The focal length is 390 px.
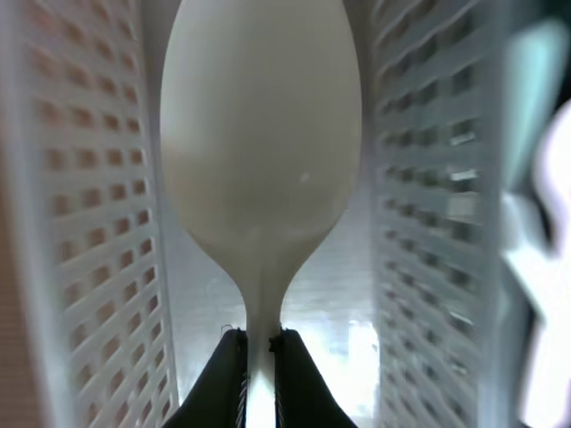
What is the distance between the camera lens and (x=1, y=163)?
18.0 centimetres

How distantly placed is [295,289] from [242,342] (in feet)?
0.36

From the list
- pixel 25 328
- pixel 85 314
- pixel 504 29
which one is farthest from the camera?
pixel 25 328

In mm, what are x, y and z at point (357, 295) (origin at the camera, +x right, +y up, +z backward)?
(35, -40, -193)

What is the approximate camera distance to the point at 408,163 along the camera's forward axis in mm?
169

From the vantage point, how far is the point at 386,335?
191mm

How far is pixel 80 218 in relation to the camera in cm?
11.8

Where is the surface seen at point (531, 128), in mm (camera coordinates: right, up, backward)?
(104, 36, -170)

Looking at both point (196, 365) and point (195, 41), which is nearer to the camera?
point (195, 41)

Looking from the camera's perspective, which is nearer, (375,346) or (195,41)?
(195,41)

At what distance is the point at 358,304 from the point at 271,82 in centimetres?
11.9

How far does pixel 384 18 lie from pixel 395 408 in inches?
7.18

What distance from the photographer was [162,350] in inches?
7.13

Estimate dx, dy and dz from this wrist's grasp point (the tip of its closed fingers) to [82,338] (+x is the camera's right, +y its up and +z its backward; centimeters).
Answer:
(-5.5, -0.5, -2.1)

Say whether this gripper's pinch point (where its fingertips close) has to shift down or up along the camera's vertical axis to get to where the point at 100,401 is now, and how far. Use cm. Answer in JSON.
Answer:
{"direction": "down", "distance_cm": 2.8}

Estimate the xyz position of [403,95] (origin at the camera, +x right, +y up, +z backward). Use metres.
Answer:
(0.049, 0.049, -0.165)

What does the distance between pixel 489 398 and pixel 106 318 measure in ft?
0.58

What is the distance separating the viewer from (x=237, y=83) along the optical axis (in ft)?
0.40

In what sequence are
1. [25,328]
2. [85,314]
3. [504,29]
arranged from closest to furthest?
[85,314] < [504,29] < [25,328]

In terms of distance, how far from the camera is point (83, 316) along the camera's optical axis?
117mm

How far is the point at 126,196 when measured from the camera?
0.15 m

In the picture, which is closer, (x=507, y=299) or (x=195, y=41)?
(x=195, y=41)

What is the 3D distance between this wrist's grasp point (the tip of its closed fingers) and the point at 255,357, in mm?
2

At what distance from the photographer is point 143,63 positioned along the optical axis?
17.5 centimetres

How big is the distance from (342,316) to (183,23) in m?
0.15

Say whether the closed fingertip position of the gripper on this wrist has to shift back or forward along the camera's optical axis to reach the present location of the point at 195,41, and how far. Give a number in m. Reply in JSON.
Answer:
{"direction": "forward", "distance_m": 0.025}

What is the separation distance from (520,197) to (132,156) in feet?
0.55
